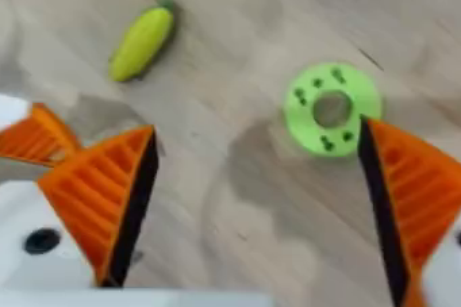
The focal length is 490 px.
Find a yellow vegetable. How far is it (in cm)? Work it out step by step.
Location: (149, 33)
Edges: (115, 80), (170, 3)
Apparent size = sqrt((170 - 115)^2 + (80 - 3)^2) = 95 px
Physical size ≈ 9.2 cm
Distance from the camera = focal length * physical size / apparent size = 490 * 9.2 / 95 = 47.5 cm
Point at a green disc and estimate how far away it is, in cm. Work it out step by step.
Location: (333, 85)
Edges: (301, 145), (359, 70)
Apparent size = sqrt((359 - 301)^2 + (145 - 70)^2) = 95 px
Physical size ≈ 8.7 cm
Distance from the camera = focal length * physical size / apparent size = 490 * 8.7 / 95 = 44.9 cm
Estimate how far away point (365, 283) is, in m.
0.470
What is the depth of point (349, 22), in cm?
47.5
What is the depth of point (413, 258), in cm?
11.8
